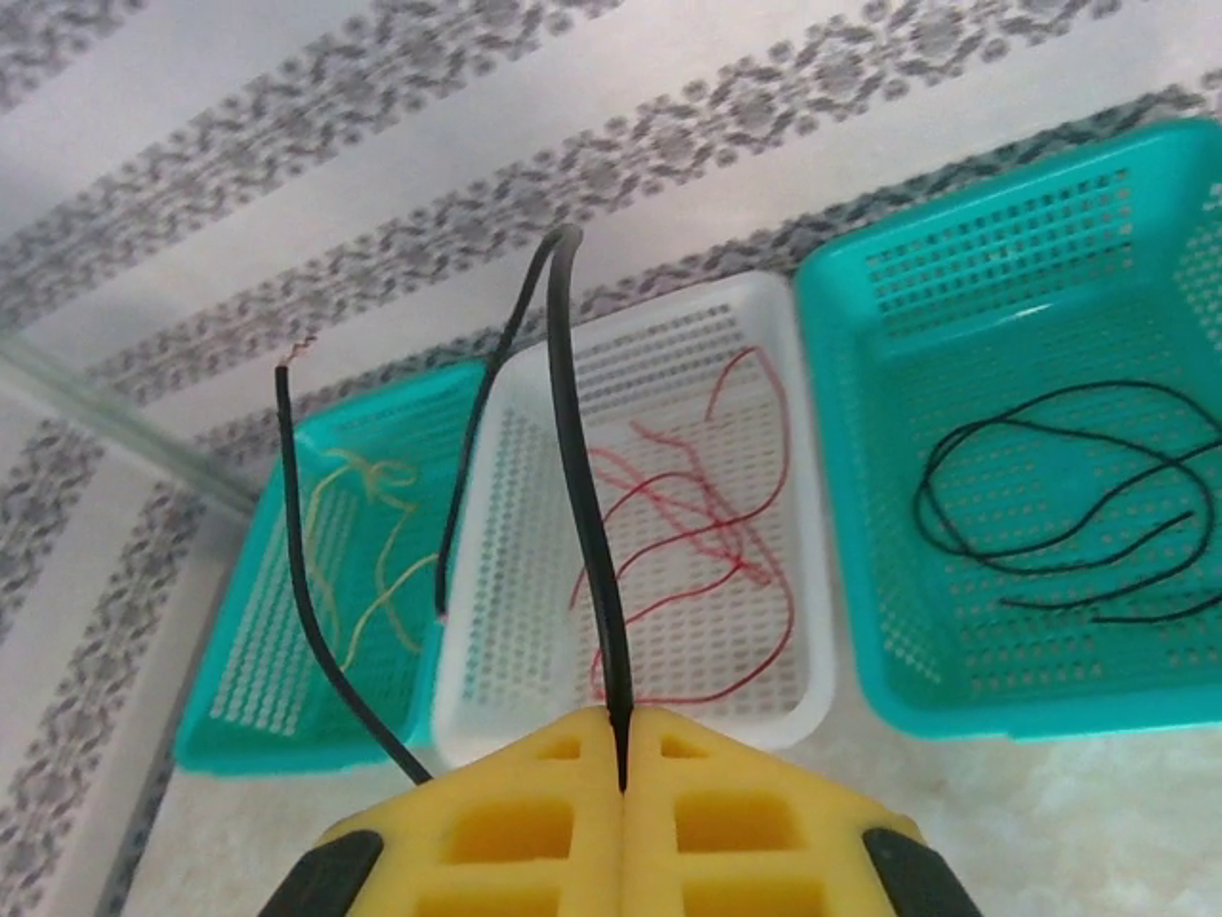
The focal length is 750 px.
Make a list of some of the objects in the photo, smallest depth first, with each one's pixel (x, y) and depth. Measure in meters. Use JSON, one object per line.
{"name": "black wire", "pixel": [928, 514], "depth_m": 0.508}
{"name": "teal plastic basket", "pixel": [1095, 262], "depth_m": 0.520}
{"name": "white plastic basket", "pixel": [718, 367], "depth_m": 0.625}
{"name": "teal plastic basket", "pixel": [260, 702], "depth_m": 0.661}
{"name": "yellow wire", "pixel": [380, 474], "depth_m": 0.788}

